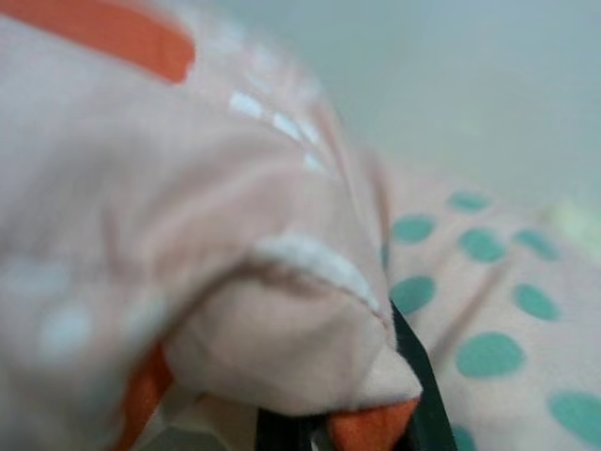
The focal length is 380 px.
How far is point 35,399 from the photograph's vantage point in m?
0.068

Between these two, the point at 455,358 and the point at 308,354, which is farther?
the point at 455,358

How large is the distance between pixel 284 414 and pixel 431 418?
2.4 centimetres

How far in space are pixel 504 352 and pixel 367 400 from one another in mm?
43

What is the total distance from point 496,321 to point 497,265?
0.055 feet

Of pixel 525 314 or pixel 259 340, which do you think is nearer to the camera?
pixel 259 340

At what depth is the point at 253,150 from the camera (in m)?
0.070

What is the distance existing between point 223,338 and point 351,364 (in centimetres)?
2.1

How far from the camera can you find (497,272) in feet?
0.336

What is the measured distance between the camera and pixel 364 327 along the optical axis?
6.2 centimetres

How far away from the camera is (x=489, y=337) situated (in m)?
0.091

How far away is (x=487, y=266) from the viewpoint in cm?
10.4

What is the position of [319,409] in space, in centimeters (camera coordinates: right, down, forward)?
(0.3, 3.1, 6.2)

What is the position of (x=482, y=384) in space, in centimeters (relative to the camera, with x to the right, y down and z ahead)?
(3.9, 3.6, 8.2)

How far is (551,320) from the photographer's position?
0.299ft

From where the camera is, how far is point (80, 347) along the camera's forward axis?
69 millimetres

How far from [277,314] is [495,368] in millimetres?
57

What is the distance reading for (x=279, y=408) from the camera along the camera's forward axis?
0.063 m

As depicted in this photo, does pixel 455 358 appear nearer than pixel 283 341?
No

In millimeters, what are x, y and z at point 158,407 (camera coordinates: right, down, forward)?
(-29, 37, 76)

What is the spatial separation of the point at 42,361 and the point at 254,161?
0.169 ft
